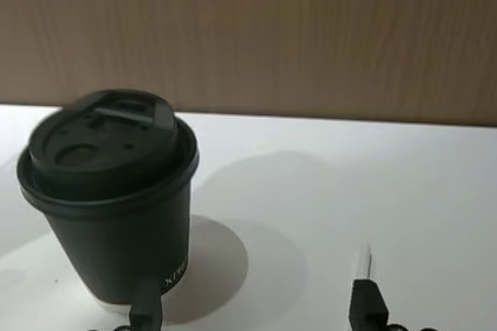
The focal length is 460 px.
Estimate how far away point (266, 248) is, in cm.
31.9
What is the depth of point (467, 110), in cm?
41.8
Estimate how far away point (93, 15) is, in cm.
42.1
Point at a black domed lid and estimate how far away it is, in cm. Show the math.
Pixel: (104, 147)
Opposite edges: (32, 160), (177, 129)
Apparent span = sqrt((177 - 32)^2 + (160 - 129)^2) = 148 px
Actual span ≈ 6.9 cm
Depth = focal length * actual span / apparent span = 460 * 6.9 / 148 = 21.4 cm
